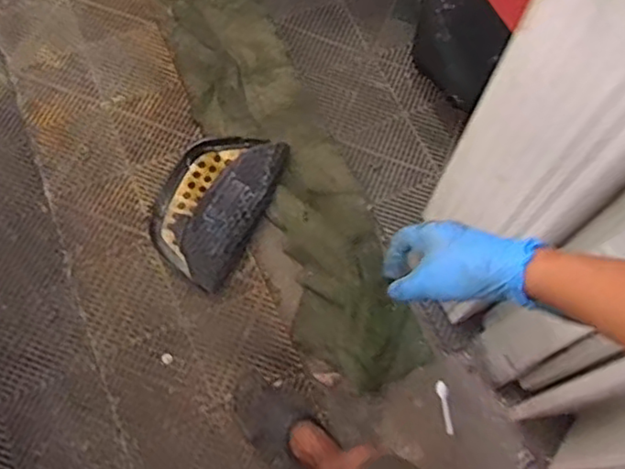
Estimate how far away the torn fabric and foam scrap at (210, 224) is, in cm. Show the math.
Edge pixels: (282, 142), (203, 290)
Real span ≈ 40.2 cm
Apparent span = sqrt((282 - 203)^2 + (290 - 142)^2) = 168 px
Focal length ≈ 640 px
Depth = focal length * real span / apparent span = 640 * 40.2 / 168 = 153.1 cm
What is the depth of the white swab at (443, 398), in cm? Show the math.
Edge pixels: (439, 380), (453, 435)
Real span ≈ 12.3 cm
Apparent span = sqrt((453 - 439)^2 + (435 - 380)^2) = 57 px
Depth = focal length * real span / apparent span = 640 * 12.3 / 57 = 138.1 cm
